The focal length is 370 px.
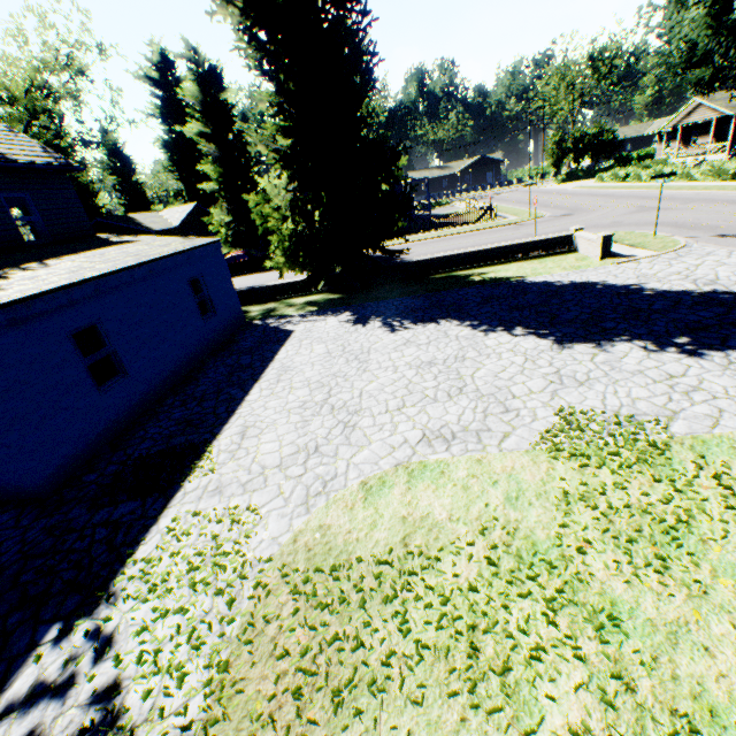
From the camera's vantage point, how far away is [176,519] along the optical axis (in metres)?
5.78

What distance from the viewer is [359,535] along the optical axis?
4930 millimetres

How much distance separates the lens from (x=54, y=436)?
7.28 metres

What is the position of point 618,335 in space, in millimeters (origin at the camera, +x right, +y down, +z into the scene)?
(5921, -776, 8711)

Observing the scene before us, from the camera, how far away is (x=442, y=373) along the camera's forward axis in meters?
8.59

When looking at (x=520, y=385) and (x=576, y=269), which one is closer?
(x=520, y=385)

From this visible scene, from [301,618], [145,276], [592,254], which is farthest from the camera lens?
[592,254]

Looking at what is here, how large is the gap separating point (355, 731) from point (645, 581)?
10.4 feet

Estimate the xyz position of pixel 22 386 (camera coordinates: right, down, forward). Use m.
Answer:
(-6.39, 0.35, 6.81)

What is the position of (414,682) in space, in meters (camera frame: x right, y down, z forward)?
(0.43, 2.88, 3.37)

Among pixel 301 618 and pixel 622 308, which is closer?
pixel 301 618

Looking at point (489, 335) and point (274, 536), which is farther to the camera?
point (489, 335)

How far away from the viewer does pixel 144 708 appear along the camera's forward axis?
3564mm

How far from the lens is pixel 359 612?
4020mm

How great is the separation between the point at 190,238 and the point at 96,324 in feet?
22.4

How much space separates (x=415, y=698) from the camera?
326 centimetres

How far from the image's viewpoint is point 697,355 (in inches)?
288

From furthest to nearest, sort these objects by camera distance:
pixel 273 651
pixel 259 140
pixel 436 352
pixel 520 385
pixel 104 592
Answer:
1. pixel 259 140
2. pixel 436 352
3. pixel 520 385
4. pixel 104 592
5. pixel 273 651

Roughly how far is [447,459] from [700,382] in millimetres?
4832

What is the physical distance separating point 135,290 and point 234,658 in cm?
929

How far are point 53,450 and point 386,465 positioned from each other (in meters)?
6.58

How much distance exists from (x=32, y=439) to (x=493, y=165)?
91779 millimetres

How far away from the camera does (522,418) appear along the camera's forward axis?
6.55 meters
